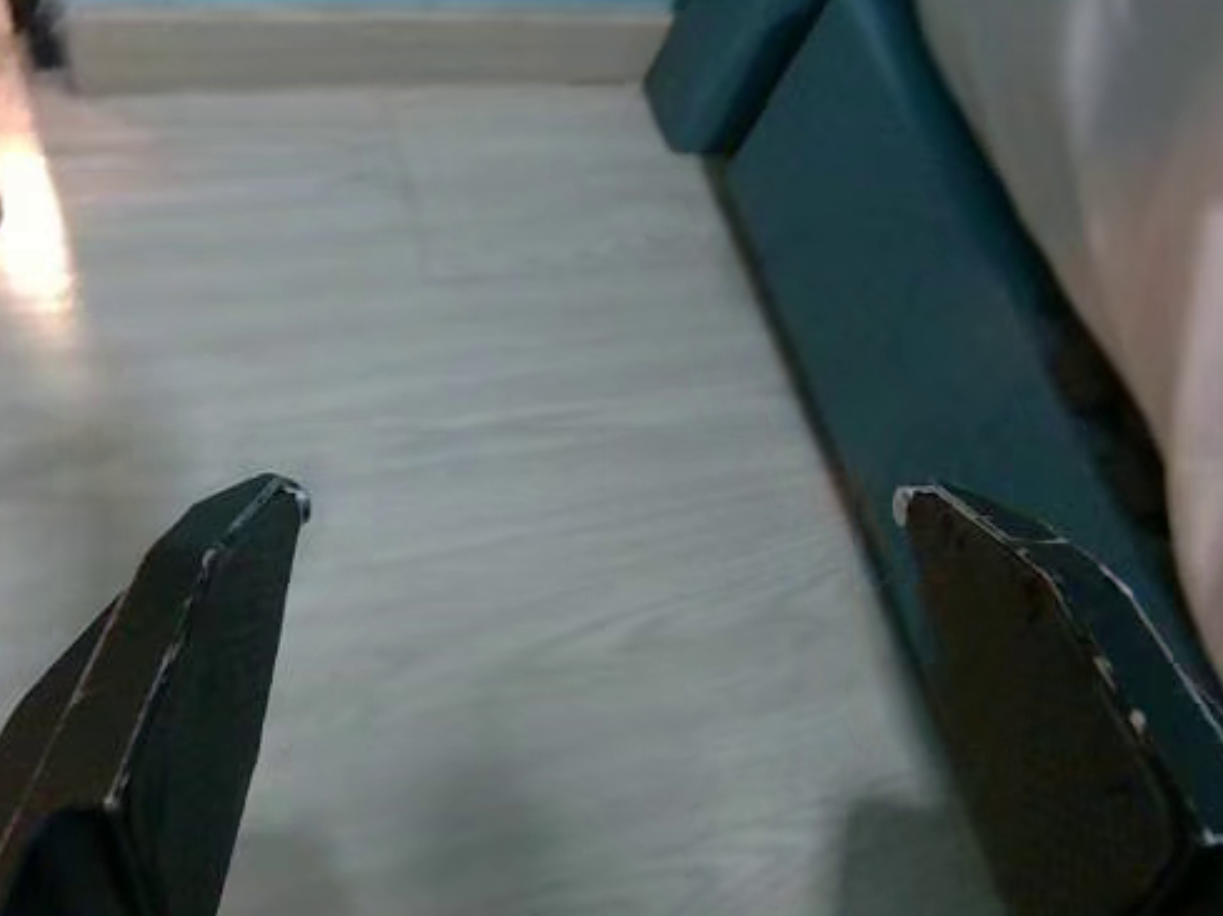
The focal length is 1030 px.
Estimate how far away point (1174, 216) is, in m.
0.44
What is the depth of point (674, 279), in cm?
82.0
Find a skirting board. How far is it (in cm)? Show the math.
Position in the image: (123, 46)
Edges: (66, 47), (659, 47)
Size in pixels = 659 - 66 = 593 px
Actual size ~ 46.9 cm
Depth = focal length * actual size / size in pixels = 1030 * 46.9 / 593 = 81.5 cm
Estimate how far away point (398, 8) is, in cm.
79.4
